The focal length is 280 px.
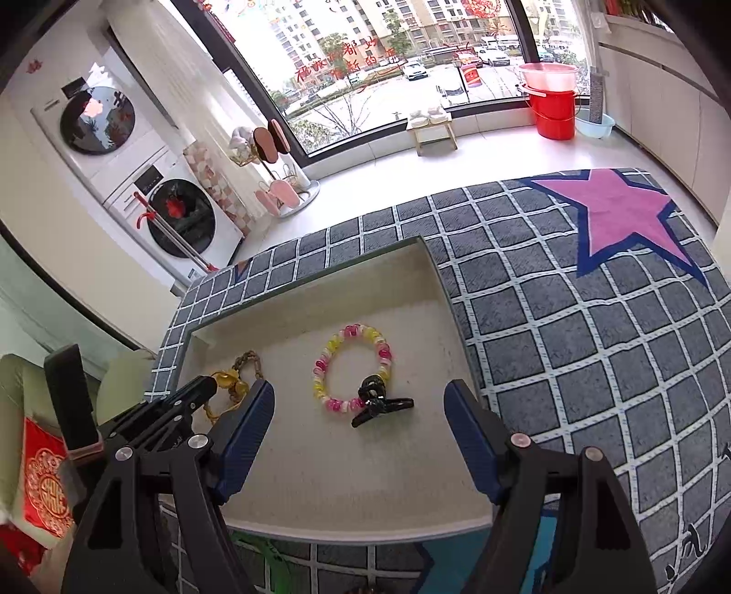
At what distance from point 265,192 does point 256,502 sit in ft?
5.704

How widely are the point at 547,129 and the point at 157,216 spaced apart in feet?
6.757

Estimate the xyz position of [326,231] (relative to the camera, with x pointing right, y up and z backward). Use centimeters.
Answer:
(-3.9, 10.0, -33.8)

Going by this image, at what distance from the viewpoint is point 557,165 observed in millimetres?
987

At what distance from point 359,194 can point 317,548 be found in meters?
1.576

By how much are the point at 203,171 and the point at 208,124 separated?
1.126 ft

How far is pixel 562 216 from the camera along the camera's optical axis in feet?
0.676

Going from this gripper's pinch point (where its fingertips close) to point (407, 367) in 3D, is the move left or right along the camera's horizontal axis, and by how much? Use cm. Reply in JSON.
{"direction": "right", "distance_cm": 3.4}

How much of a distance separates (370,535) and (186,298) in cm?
46.3

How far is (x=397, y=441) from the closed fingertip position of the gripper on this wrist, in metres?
0.066

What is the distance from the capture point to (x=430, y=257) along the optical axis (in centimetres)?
20.7

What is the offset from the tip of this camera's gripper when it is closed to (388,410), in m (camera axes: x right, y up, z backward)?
(0.018, -0.027, -0.045)

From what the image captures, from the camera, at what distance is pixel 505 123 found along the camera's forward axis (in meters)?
1.304

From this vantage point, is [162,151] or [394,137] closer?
[162,151]

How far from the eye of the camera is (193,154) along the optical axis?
130.7 centimetres

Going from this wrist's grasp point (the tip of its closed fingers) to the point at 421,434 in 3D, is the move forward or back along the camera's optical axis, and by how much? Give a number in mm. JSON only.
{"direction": "forward", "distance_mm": 35}

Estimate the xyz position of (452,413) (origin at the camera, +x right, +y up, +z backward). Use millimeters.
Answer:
(36, -39, -98)

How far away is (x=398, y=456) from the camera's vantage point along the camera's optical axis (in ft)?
0.530

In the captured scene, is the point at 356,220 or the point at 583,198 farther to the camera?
the point at 356,220

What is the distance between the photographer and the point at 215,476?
6.2 centimetres

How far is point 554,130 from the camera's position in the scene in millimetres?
1042

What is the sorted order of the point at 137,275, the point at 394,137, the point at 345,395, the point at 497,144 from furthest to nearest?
the point at 394,137 → the point at 497,144 → the point at 137,275 → the point at 345,395

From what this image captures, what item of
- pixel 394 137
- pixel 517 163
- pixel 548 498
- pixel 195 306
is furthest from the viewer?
pixel 394 137

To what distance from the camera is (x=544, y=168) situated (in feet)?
3.319

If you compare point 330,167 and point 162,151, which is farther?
point 330,167

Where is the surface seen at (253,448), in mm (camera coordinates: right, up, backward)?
(-37, -48, -86)

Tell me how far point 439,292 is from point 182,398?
8.93 inches
